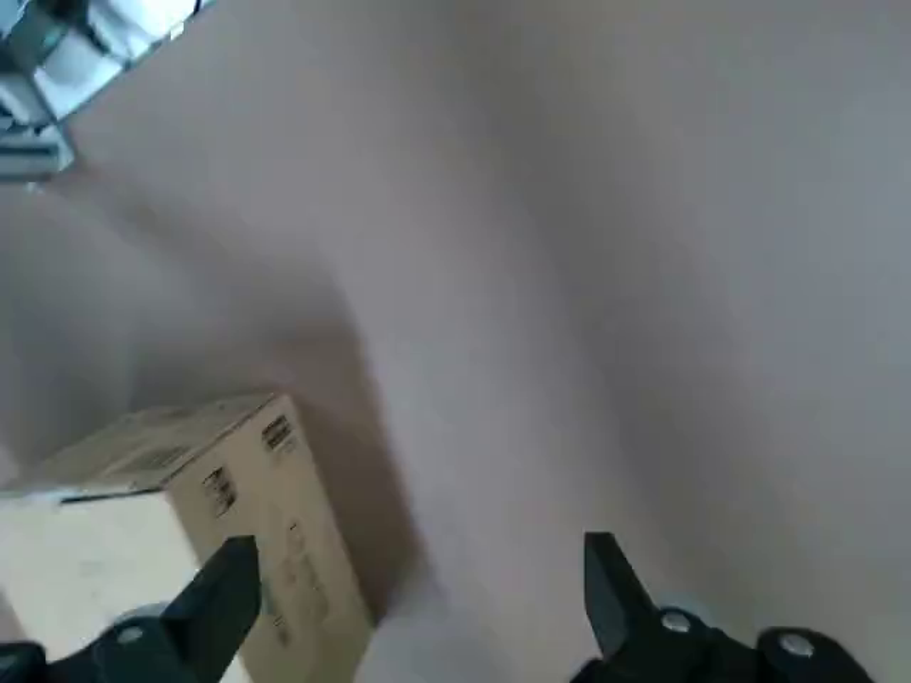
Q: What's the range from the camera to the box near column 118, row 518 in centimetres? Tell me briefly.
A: Estimated at 45.8 cm.
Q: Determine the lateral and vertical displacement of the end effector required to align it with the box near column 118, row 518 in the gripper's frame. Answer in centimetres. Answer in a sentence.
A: You'd move 27.6 cm to the left and 12.6 cm down.
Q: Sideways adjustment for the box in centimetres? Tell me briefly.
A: 27.6 cm to the left, roughly.
